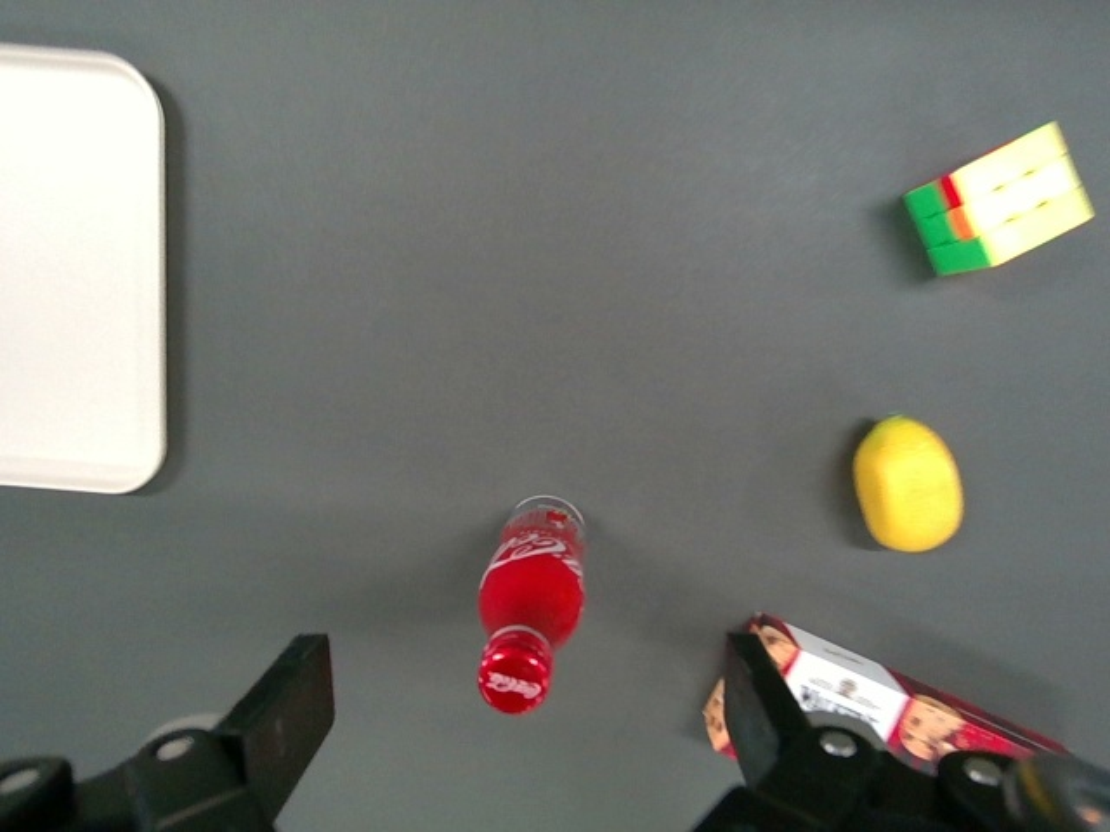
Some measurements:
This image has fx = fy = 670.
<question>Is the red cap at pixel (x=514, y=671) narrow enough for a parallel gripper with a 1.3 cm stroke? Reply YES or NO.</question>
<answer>NO</answer>
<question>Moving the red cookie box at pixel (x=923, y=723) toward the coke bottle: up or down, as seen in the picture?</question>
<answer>up</answer>
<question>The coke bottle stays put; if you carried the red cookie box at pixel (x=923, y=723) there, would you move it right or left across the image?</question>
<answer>left</answer>
